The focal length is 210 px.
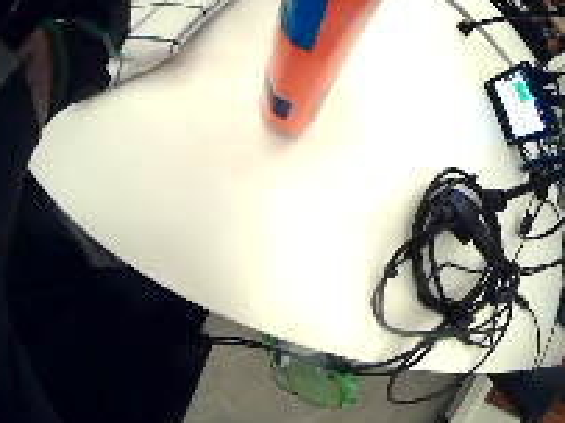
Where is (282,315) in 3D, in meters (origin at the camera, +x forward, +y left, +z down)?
(0.182, 0.003, 0.093)

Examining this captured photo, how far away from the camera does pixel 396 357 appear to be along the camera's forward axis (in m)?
0.169

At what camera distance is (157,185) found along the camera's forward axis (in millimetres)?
207

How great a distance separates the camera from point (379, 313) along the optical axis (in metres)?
0.194

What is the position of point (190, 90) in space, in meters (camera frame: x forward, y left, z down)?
(0.237, 0.117, -0.146)

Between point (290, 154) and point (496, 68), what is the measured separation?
1.952ft

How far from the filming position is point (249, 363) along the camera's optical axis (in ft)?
4.243

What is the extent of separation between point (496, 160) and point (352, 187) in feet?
0.934

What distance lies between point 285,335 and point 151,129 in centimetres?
26.0

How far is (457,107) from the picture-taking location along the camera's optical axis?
0.261 meters

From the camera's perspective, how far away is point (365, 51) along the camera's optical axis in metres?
0.273

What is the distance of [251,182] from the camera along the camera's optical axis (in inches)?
8.37

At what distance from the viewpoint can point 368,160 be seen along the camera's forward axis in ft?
0.736

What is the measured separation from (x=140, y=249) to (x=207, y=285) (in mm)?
77

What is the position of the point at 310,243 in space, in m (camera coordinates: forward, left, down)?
(0.200, -0.026, 0.030)

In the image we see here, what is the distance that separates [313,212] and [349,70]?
0.707 ft

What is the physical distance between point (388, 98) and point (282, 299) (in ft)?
0.933

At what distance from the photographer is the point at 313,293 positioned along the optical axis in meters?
0.187
